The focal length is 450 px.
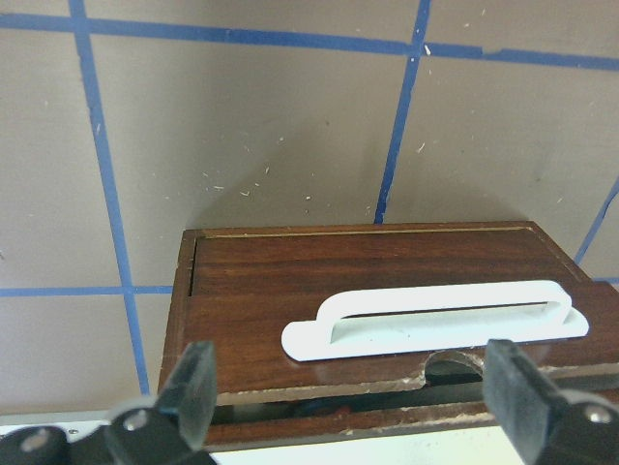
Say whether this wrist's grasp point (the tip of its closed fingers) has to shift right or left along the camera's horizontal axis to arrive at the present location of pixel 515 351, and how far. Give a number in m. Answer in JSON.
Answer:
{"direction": "right", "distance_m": 0.045}

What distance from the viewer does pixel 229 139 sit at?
14.46 inches

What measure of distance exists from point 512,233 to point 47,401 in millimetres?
536

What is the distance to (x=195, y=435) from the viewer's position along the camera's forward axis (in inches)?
4.24

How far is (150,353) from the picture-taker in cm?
49.3

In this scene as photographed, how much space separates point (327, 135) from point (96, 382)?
0.379 m

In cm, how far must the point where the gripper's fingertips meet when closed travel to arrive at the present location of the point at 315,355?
11.2

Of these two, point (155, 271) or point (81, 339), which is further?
point (81, 339)

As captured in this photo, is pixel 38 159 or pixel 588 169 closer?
pixel 38 159

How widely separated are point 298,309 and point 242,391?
0.075 m

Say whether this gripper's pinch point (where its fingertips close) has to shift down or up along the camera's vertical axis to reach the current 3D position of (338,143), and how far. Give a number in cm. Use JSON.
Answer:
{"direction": "up", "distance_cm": 11.3}

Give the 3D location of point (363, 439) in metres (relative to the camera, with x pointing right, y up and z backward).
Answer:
(0.027, -0.121, -0.264)

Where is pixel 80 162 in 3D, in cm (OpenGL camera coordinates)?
(-18.8, 5.5, -36.0)

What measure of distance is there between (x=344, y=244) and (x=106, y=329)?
26.3cm

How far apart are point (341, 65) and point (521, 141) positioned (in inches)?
7.23

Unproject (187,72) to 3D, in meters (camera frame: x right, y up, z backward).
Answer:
(-0.096, 0.117, -0.332)

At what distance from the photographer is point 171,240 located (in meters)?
0.414

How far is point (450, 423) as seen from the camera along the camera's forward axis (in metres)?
0.269

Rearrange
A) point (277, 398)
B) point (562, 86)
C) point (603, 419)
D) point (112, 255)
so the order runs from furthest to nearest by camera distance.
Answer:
1. point (112, 255)
2. point (562, 86)
3. point (277, 398)
4. point (603, 419)

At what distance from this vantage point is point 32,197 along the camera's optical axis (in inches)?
14.56

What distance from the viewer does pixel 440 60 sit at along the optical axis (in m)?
0.355

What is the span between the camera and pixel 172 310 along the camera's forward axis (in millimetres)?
320

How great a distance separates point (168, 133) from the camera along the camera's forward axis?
0.356m

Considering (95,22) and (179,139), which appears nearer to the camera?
(95,22)

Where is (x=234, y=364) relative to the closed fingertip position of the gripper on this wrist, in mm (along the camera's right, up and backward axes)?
(-59, -37, -99)

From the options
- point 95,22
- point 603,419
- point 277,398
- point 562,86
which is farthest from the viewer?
point 562,86

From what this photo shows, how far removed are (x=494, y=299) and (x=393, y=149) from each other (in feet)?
0.549
